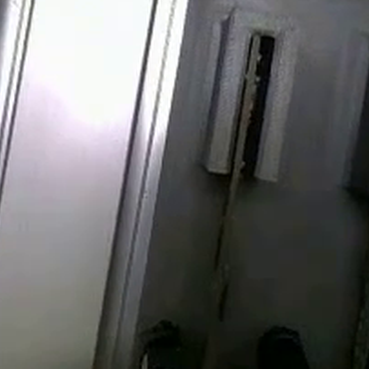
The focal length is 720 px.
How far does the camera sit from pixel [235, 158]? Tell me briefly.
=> About 146 mm.
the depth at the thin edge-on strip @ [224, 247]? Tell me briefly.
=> Roughly 170 mm.
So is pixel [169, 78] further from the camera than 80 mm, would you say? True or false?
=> True.
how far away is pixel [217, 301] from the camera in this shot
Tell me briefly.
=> Somewhere near 171 mm.
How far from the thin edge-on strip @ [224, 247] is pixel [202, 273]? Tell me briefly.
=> Estimated: 9 mm.
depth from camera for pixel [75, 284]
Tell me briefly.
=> 180 mm from the camera.
